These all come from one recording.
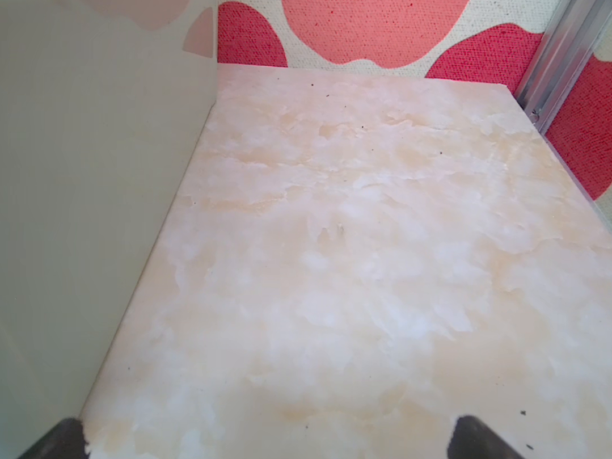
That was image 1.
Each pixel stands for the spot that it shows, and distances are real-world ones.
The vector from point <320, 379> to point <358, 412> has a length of 0.9 inches.
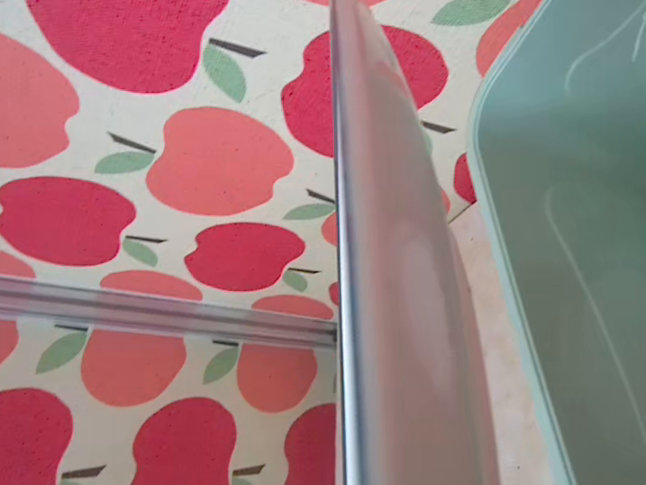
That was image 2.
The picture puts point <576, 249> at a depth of 13.2 inches.
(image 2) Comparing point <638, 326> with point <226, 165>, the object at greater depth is point <226, 165>.
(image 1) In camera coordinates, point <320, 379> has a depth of 7.4 inches.
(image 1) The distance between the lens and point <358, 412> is 7.1 inches.
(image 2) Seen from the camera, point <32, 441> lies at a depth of 33.9 inches.
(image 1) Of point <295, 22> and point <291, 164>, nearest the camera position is point <291, 164>.
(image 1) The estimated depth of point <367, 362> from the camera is 7.8 inches.
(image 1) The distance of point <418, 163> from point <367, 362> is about 6.8 inches.
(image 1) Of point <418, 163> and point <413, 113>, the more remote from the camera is point <413, 113>.
